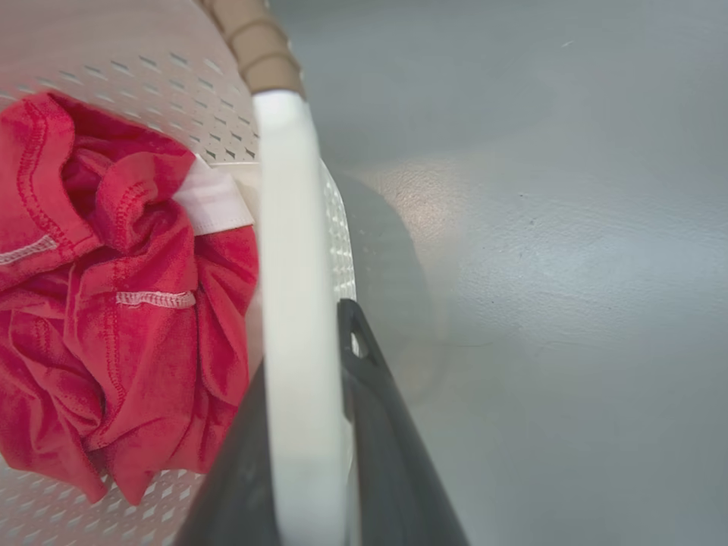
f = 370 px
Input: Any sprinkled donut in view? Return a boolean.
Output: False
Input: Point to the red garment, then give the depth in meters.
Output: (x=78, y=288), 0.149 m
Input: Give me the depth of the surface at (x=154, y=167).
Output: Around 0.149 m
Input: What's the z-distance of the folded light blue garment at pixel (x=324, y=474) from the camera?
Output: Not in this picture
